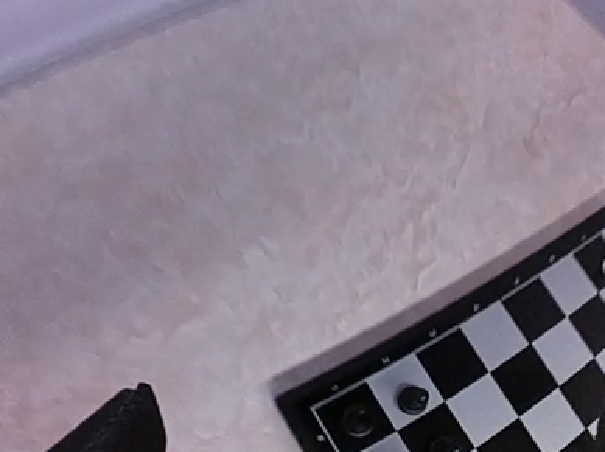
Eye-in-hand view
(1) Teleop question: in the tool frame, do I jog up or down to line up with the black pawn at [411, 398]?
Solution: Down.
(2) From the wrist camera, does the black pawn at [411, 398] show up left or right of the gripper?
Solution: Right.
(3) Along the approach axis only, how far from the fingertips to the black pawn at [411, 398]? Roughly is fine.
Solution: About 12 cm.
